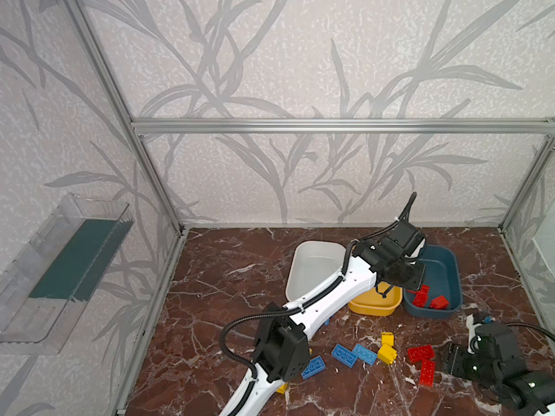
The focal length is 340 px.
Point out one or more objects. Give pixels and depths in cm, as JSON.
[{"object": "blue brick", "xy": [342, 354], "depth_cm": 90.7}, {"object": "red brick wide", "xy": [426, 352], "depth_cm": 91.0}, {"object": "red small brick", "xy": [440, 302], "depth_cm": 98.8}, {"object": "red brick upright", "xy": [428, 372], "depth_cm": 87.4}, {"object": "blue brick", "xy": [360, 351], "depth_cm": 93.0}, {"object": "yellow brick", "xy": [386, 352], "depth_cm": 90.3}]
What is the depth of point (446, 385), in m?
0.872
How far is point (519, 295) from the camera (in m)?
1.053
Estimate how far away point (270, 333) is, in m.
0.590
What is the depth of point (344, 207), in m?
1.226
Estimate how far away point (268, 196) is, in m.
1.179
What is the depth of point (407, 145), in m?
1.036
